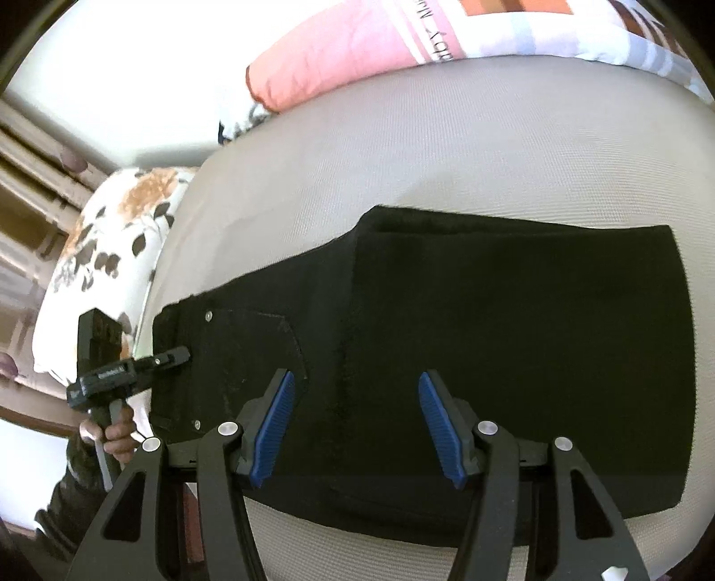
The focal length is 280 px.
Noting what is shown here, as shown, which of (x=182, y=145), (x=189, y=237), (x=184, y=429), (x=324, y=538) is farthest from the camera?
(x=182, y=145)

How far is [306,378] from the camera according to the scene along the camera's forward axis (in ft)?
0.677

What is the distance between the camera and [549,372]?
13.1 centimetres

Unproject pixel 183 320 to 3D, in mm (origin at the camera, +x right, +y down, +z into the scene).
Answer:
(-197, 20, 273)

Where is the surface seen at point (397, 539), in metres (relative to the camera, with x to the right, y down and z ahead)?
(0.028, 0.157, 0.132)

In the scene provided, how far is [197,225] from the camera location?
42.0cm

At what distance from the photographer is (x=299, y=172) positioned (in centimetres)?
32.2

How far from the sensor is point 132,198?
1.590 feet

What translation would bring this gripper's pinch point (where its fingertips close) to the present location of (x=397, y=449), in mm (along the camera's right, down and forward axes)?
(26, 57, 29)

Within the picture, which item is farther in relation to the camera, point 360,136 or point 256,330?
point 360,136

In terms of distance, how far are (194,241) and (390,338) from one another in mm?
390

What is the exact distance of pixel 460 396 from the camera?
153 mm

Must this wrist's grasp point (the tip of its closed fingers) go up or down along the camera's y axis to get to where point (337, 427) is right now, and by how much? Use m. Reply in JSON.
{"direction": "down", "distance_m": 0.052}

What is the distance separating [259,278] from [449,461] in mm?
237

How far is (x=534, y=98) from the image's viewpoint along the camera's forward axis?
20.1cm

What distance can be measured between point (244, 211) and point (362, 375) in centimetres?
29.2

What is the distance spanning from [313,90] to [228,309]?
1.339 ft

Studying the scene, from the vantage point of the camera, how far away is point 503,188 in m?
0.192

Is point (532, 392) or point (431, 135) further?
point (431, 135)

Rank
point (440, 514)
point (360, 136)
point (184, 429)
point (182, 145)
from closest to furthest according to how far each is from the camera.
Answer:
point (440, 514) < point (184, 429) < point (360, 136) < point (182, 145)

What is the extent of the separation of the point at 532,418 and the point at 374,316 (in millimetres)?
127

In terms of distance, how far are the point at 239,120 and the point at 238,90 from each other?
0.073m

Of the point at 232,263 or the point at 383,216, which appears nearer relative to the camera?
the point at 383,216

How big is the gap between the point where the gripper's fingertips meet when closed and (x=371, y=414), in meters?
0.060

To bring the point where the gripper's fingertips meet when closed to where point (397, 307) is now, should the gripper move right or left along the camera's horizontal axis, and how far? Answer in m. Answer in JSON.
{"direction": "right", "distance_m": 0.027}

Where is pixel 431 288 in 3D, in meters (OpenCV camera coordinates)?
(0.050, -0.010, 0.178)

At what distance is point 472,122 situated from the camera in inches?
8.98
